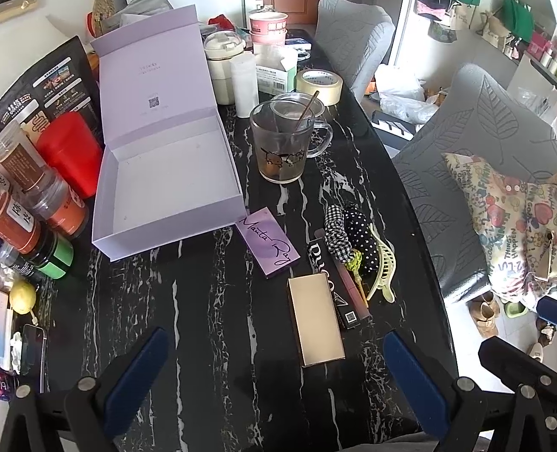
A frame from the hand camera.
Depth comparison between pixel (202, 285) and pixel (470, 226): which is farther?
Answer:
pixel (470, 226)
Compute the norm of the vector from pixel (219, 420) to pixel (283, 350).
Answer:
117 mm
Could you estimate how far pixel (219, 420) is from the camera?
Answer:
234 mm
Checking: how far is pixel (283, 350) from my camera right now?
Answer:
281 mm
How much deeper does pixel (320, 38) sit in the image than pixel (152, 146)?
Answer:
315 mm
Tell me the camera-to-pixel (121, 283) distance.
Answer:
321 mm
